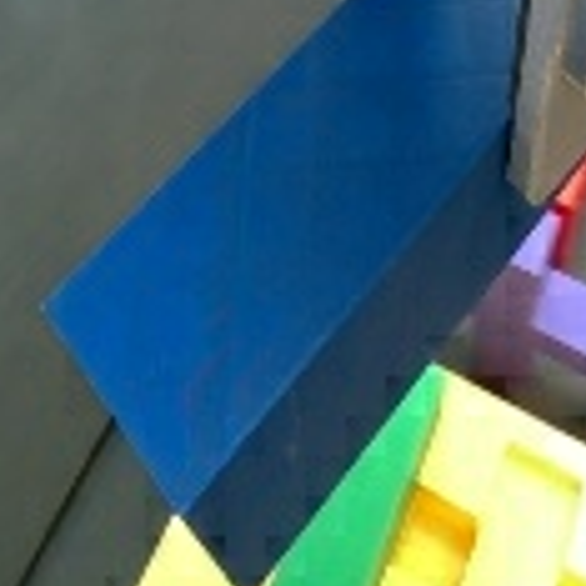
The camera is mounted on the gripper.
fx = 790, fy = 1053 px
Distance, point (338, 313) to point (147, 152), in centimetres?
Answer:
37
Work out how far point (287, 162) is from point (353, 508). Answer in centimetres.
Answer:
22
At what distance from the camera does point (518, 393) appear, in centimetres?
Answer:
44
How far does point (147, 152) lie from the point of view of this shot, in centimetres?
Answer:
48
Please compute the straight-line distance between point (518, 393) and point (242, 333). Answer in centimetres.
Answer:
33
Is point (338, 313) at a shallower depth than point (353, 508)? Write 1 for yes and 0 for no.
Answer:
1
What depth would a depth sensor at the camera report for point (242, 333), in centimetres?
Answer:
13
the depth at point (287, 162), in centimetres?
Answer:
15
